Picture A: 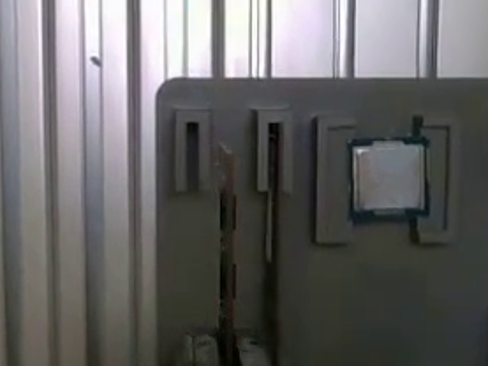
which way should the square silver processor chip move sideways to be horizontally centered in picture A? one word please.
Left

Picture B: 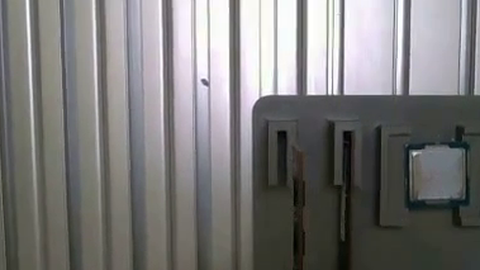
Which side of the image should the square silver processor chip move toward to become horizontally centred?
Left

